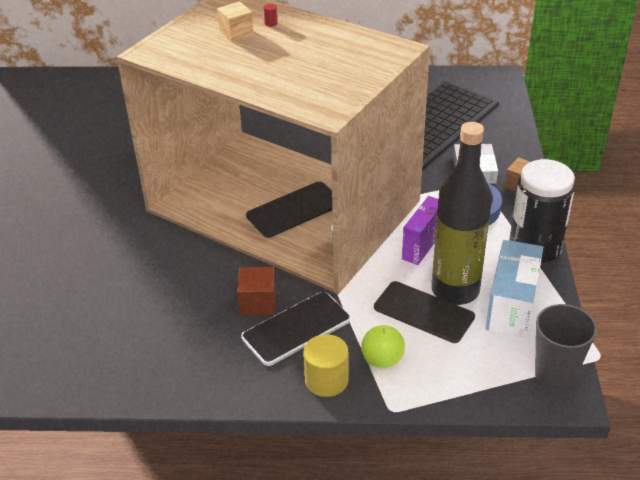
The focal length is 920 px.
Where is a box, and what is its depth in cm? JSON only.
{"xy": [514, 288], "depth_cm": 132.8}
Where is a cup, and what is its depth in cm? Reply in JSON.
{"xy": [558, 358], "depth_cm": 122.5}
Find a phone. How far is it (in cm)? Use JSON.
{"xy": [295, 328], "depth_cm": 137.0}
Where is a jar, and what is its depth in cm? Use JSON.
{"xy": [543, 206], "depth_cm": 139.1}
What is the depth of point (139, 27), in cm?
189.6
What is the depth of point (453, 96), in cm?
181.4
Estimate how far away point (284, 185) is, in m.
1.628
